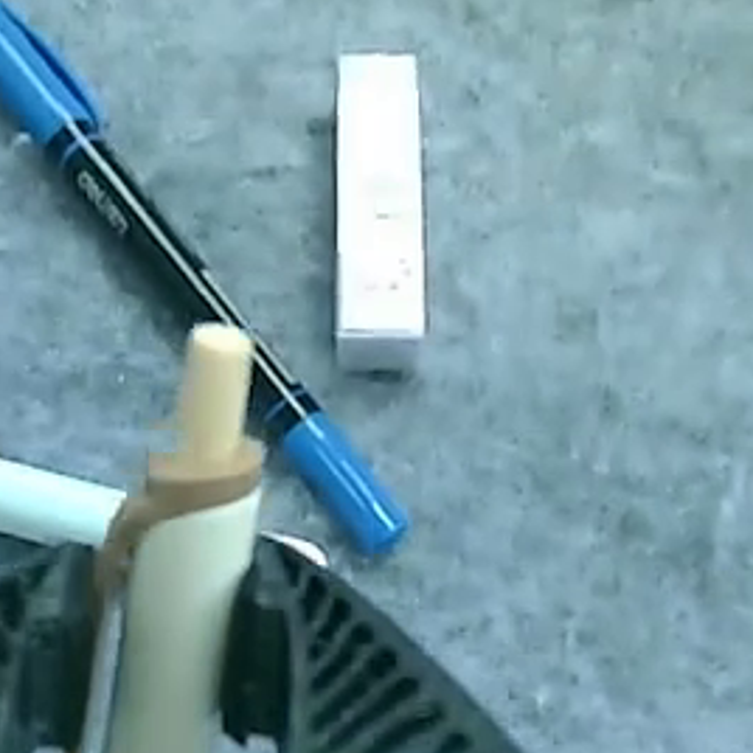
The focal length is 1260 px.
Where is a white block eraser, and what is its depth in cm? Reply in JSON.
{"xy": [377, 85], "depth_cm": 23.8}
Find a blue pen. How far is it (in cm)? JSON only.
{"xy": [15, 60], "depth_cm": 24.8}
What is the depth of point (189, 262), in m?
0.232
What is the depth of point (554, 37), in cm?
25.8
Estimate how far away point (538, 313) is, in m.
0.234
